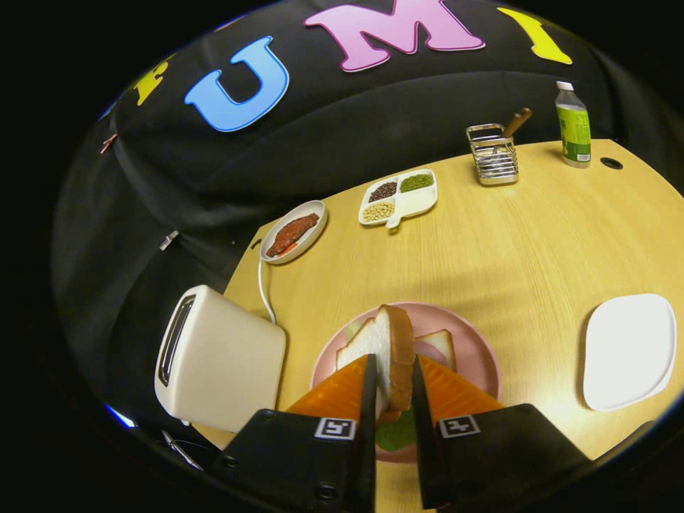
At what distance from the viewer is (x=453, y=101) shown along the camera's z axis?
0.393 metres

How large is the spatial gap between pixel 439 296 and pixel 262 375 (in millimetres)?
258

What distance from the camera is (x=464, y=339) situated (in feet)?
0.628

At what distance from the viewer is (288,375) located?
0.294 meters

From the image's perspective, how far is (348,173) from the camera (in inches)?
24.50

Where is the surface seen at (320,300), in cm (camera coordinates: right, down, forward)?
(-3.6, 8.0, 37.1)

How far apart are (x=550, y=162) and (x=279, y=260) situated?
2.095 feet

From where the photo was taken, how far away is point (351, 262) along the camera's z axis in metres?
0.400

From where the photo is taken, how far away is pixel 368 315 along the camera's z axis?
0.264 meters

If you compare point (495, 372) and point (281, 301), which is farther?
point (281, 301)

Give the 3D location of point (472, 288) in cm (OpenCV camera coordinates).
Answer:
(15.4, 4.4, 24.5)

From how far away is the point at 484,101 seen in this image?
36.6cm

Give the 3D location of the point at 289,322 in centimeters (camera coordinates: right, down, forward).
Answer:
(-9.2, 12.4, 37.4)

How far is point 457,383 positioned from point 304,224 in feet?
1.721

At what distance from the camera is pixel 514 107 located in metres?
0.346

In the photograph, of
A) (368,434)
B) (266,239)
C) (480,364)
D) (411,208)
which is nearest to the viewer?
(368,434)

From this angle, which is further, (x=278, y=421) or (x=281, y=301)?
(x=281, y=301)

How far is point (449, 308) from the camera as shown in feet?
0.805

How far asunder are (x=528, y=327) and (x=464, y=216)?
227 millimetres

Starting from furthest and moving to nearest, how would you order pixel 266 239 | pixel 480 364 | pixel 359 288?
pixel 266 239 → pixel 359 288 → pixel 480 364

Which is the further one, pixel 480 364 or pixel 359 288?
pixel 359 288

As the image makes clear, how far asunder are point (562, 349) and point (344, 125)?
2.140ft

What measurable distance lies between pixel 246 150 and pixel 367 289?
60.3cm
